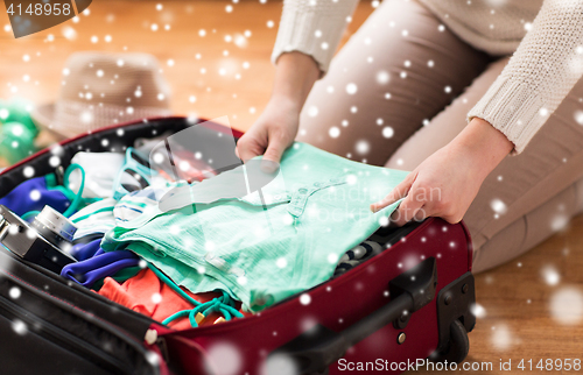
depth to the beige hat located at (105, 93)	144 cm
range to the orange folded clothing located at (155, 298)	85 cm
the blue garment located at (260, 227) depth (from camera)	88 cm
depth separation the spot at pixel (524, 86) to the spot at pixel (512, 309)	16 cm
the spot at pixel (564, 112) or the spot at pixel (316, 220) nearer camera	The spot at pixel (316, 220)
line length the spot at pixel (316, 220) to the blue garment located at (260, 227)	6 cm
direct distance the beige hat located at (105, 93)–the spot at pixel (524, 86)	81 cm
